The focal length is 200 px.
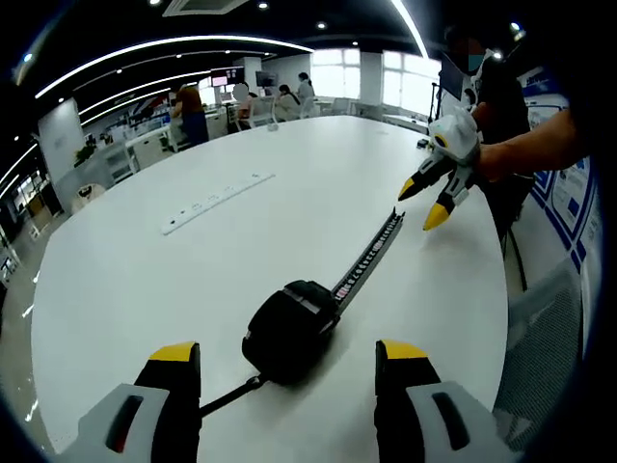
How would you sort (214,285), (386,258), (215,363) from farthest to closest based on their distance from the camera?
1. (386,258)
2. (214,285)
3. (215,363)

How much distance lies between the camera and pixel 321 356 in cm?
18.0

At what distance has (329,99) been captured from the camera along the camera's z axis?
4773 mm

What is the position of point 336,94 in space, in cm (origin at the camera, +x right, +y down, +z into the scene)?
(114.8, -432.6, 460.5)

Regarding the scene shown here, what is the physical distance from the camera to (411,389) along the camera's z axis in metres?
0.056

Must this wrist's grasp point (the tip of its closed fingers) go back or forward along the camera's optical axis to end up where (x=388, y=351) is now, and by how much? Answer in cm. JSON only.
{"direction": "back", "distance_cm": 3.0}

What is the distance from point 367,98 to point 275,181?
18.277 ft

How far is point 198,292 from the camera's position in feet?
0.775

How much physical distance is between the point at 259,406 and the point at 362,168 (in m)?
0.583

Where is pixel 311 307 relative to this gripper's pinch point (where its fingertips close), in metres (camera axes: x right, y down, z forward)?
(0.007, -0.016, 0.019)

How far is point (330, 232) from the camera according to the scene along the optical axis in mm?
320

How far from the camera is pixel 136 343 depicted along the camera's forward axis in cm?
17.2

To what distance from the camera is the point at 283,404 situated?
0.145 metres

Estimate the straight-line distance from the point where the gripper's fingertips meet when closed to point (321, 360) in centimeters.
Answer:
8.5

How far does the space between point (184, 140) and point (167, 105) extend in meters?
2.931

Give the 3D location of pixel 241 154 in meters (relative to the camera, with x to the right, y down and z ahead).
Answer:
(-0.191, -0.312, 0.641)

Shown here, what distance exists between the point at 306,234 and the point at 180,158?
0.712 metres

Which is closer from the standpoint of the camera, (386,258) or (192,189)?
(386,258)

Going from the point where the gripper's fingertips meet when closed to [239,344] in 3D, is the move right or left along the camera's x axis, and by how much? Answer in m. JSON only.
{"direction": "left", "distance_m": 0.063}

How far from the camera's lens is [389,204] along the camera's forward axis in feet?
1.276

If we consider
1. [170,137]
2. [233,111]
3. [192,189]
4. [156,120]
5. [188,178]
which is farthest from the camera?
[156,120]

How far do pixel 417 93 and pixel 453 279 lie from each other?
5.569m

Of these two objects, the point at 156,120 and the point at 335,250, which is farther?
the point at 156,120

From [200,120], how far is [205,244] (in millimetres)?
2887

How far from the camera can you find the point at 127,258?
27.8 centimetres

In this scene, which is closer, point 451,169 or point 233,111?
point 451,169

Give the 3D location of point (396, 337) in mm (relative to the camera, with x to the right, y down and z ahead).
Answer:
(110, 101, 189)
